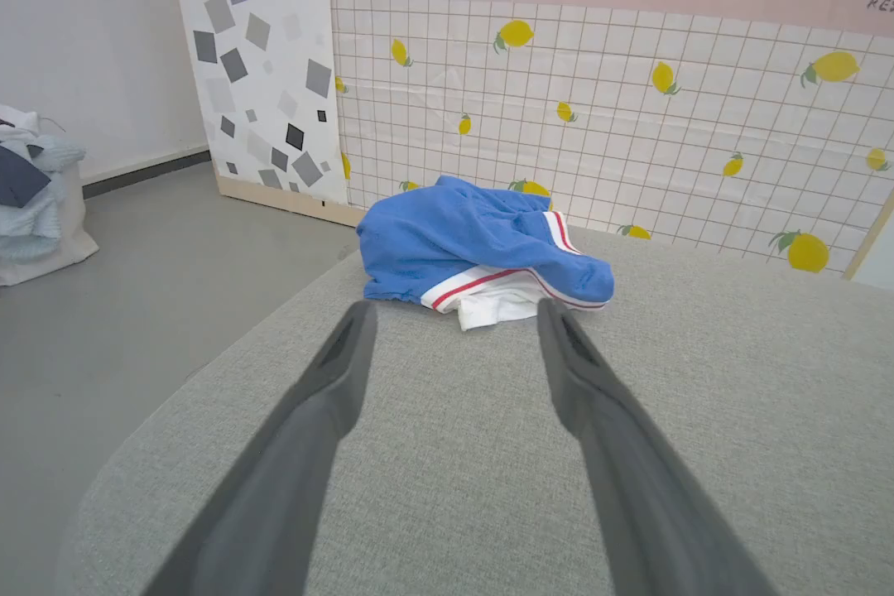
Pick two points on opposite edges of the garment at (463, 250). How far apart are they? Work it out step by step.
Actual span: about 19.0 cm
Endpoints: (364, 266), (568, 235)
Span in pixels = sqrt((568 - 364)^2 + (266 - 235)^2) = 206 px
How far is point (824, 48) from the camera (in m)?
0.67
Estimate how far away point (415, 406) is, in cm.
25.8
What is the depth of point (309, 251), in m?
1.20
